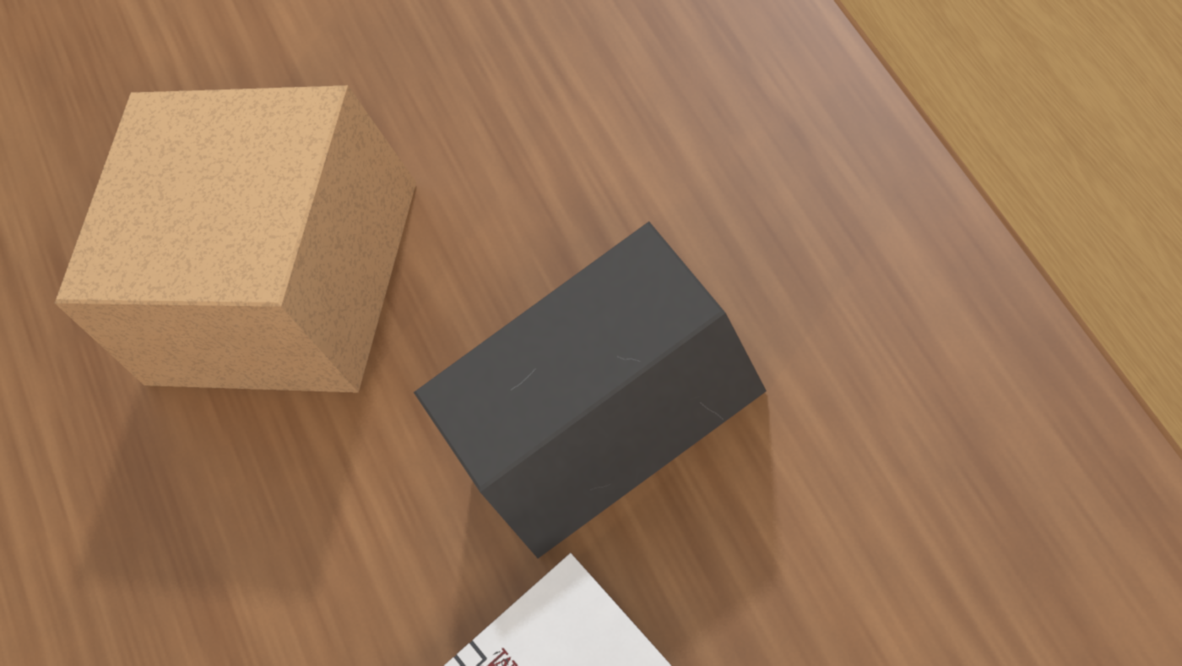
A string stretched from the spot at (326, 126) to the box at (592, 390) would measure 4.7 inches.
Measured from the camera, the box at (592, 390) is 18.7 inches away.
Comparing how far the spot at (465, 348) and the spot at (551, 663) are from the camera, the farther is the spot at (465, 348).
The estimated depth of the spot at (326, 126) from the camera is 21.1 inches.
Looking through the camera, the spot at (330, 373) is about 21.4 inches away.
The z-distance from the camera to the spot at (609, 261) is 19.4 inches.
